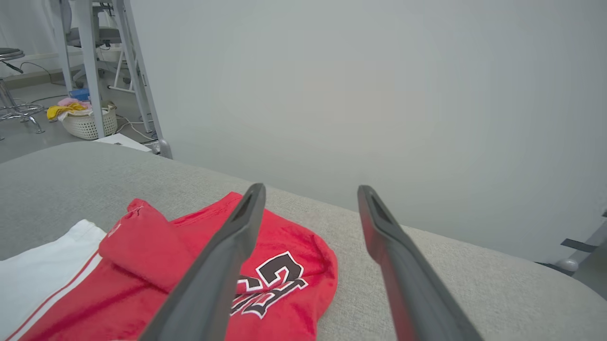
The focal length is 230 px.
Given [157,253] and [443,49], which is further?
[443,49]

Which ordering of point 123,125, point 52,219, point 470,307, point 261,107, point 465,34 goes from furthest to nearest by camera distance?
point 123,125 > point 261,107 > point 465,34 > point 52,219 > point 470,307

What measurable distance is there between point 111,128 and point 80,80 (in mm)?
1304

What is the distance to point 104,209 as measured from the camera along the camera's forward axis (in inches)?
12.84

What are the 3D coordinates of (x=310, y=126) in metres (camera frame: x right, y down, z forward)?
(0.019, -0.102, 0.552)

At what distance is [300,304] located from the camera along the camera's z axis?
216mm

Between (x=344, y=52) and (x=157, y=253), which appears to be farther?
(x=344, y=52)

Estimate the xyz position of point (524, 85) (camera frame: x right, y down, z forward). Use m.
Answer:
(0.366, -0.139, 0.368)

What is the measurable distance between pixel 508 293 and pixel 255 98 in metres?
0.579

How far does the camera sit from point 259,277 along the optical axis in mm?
242

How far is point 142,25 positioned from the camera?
23.63 inches

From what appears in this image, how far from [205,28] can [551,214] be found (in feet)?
2.770

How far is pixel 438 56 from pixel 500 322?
1.292 ft

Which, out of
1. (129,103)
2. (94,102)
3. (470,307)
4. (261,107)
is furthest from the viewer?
(129,103)

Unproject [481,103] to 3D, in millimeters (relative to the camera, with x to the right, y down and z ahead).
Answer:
(318, -118, 404)

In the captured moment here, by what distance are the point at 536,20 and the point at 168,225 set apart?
1.939ft

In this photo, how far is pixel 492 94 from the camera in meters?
0.391

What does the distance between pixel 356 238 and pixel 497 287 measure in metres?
0.180

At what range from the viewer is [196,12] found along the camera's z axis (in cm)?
52.2

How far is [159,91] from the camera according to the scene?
699mm

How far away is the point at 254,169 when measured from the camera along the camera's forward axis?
2.268 feet

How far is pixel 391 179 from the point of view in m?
0.538

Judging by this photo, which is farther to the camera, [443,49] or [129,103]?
[129,103]
